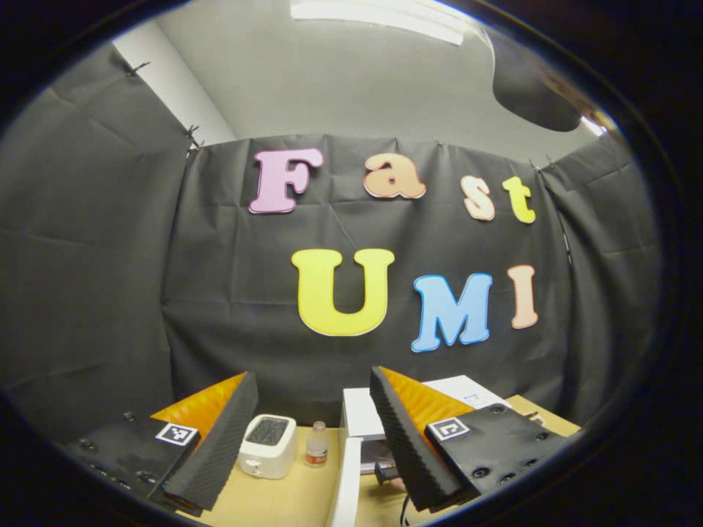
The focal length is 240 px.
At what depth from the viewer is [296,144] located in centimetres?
94.5

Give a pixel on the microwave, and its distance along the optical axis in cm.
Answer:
[363,419], 46.3 cm

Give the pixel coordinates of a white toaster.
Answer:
(268,445)

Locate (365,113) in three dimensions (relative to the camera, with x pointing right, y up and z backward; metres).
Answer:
(0.236, 1.784, -2.006)

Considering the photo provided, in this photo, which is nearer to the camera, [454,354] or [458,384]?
[458,384]

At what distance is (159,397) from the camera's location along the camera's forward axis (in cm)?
51.4

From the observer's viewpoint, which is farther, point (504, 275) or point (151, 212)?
point (504, 275)

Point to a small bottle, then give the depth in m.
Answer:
[318,444], 0.421 m

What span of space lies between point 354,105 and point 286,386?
261.6 centimetres

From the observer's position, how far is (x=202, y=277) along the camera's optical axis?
2.397ft

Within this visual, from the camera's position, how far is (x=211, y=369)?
64.8 cm

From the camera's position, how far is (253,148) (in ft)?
3.010

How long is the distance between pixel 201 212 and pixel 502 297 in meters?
1.334

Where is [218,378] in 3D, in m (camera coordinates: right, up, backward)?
(-0.455, -0.472, -0.643)

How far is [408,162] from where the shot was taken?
96.6cm

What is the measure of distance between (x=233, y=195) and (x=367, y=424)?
3.308 feet

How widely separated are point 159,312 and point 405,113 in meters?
2.733

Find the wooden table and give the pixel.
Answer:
[281,501]

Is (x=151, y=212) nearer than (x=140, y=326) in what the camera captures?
No

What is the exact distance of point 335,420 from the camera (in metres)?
0.663

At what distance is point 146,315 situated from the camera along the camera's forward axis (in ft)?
1.899
